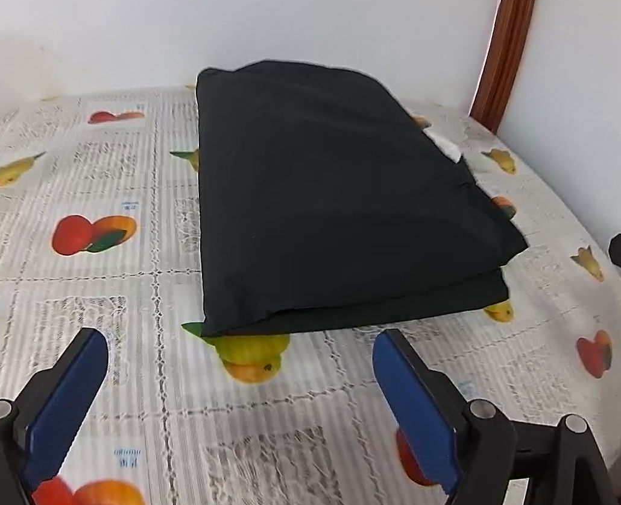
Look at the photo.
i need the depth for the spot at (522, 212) 45.3cm or so.
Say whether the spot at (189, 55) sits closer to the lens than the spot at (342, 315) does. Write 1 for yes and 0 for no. 0
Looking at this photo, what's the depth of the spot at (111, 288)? Estimated at 26.0cm.
